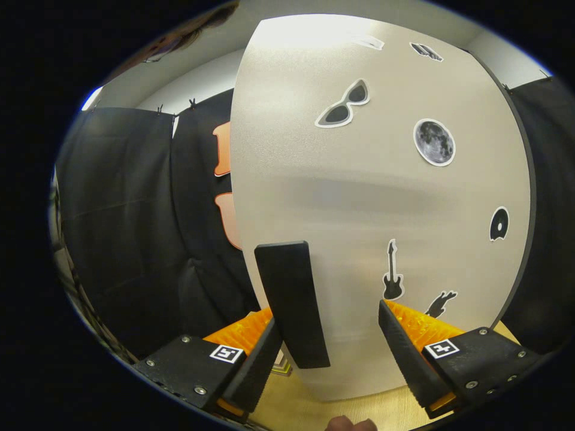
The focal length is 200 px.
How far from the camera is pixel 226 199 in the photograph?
0.875 metres

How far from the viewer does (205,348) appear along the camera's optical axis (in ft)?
0.234

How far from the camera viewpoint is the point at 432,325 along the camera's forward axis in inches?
2.99

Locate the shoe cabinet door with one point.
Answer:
[382,197]

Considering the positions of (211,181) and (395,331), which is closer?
(395,331)

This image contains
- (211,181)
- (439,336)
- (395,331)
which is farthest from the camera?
(211,181)

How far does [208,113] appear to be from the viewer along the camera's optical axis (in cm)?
89.7

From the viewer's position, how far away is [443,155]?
0.397ft

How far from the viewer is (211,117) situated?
0.891 meters

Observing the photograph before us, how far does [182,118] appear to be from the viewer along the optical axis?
957 millimetres

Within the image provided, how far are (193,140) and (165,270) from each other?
788 mm

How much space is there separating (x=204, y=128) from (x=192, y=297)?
1.010 metres

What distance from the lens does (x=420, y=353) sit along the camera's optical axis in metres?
0.055

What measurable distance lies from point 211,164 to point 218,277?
63.7 cm

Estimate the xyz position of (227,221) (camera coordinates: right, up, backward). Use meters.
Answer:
(-0.277, -0.030, -0.878)

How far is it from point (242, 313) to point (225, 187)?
73.4 cm

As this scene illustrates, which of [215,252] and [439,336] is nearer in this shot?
[439,336]

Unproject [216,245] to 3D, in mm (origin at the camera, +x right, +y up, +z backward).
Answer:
(-356, -164, -917)
